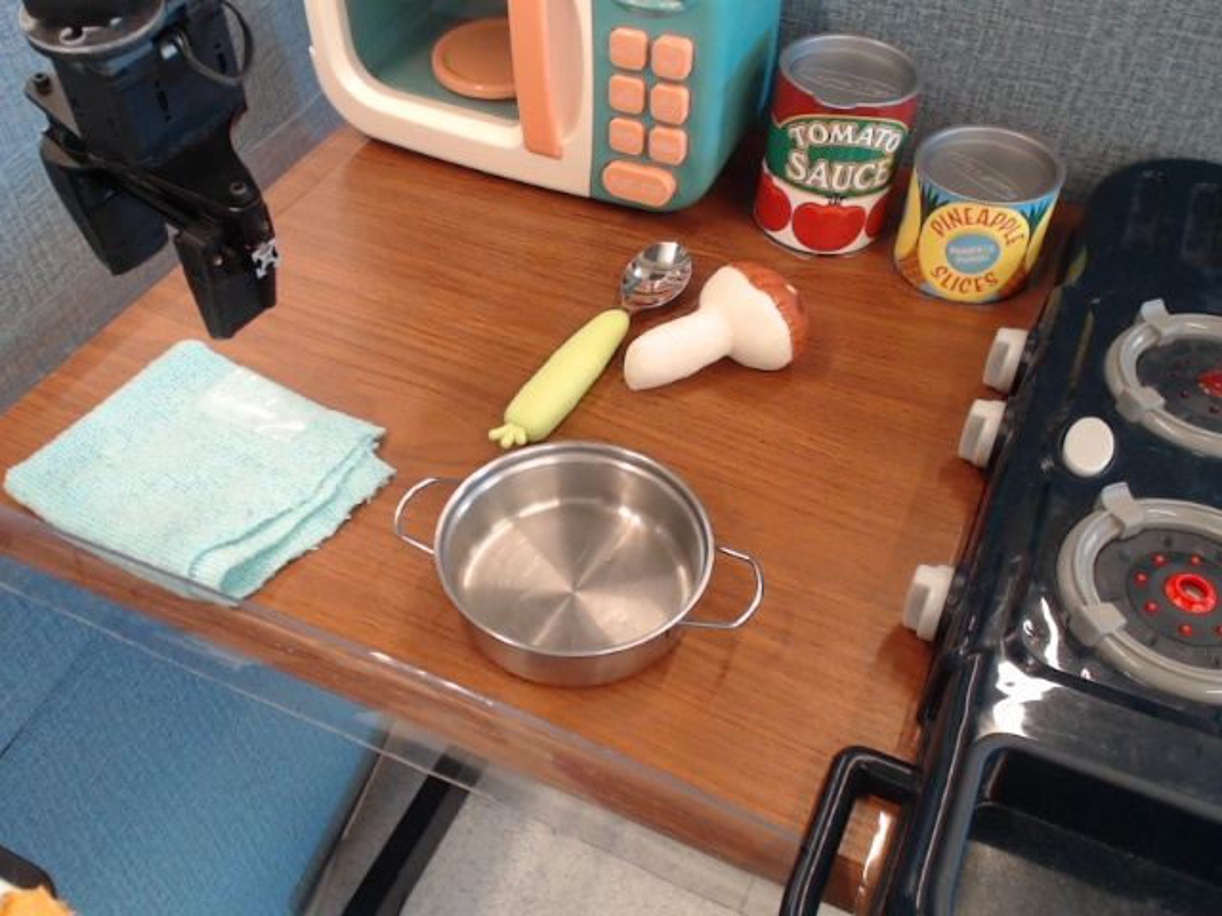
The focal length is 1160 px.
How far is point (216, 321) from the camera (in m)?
0.394
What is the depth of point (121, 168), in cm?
36.3
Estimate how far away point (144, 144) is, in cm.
35.6
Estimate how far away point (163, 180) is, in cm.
35.8
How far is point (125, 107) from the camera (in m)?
0.344
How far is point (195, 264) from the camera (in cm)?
37.2
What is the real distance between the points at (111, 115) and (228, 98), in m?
0.041
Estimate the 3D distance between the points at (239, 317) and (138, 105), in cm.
8.2
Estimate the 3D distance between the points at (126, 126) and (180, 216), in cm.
3.6
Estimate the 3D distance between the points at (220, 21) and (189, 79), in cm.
2.0
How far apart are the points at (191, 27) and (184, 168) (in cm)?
4.2
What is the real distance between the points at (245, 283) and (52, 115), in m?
0.079
